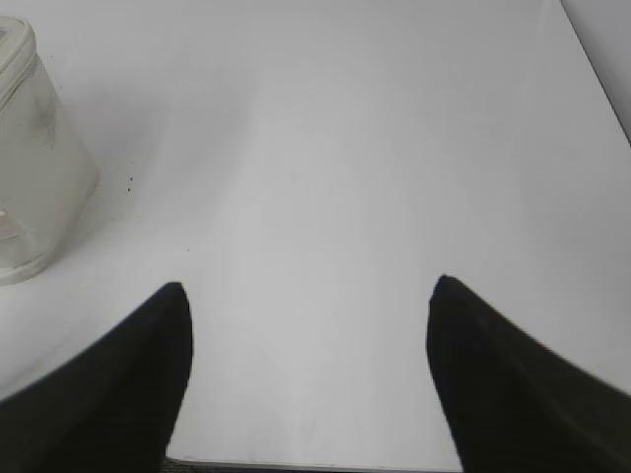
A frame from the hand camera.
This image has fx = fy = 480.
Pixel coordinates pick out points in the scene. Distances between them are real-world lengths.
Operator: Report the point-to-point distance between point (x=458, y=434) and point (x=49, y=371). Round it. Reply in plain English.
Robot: Approximately 0.33 m.
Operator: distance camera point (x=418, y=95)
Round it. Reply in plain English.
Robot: Depth: 0.50 m.
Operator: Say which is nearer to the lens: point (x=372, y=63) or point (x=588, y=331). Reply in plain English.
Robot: Point (x=588, y=331), I think.
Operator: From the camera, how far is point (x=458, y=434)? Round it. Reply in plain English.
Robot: About 0.10 m.
